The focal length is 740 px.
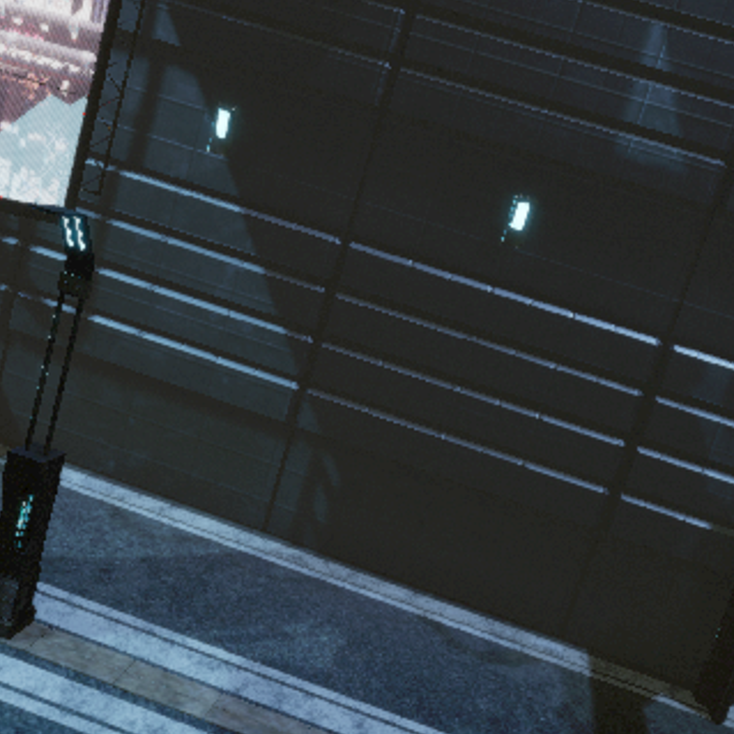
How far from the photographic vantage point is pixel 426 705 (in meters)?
11.0

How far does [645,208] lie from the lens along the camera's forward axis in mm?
12146

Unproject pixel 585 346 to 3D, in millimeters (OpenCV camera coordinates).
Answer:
(3876, -380, 12555)

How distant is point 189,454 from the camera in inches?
588

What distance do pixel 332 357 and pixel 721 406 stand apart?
695 cm

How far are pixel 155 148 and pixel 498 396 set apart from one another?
310 inches

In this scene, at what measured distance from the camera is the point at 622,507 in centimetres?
1284

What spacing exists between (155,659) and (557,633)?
23.6 ft

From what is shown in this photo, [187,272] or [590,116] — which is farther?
[187,272]

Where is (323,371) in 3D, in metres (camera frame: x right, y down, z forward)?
(-0.73, 0.05, 13.78)

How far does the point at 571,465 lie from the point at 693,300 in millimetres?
3620

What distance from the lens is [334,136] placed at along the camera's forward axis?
43.5ft

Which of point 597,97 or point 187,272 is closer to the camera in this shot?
point 597,97

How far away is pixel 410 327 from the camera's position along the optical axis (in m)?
13.3

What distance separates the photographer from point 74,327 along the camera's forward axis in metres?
9.52

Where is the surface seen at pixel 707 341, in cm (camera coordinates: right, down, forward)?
(597, -45, 1224)

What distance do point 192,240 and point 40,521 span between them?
19.9 feet

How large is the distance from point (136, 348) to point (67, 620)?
5.30m

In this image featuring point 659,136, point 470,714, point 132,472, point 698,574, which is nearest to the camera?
point 470,714

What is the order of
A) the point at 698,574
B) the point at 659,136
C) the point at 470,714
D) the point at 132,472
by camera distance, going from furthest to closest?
the point at 132,472, the point at 698,574, the point at 659,136, the point at 470,714

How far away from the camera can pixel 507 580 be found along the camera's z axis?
45.2ft

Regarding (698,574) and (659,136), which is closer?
(659,136)

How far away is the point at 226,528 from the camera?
14683mm
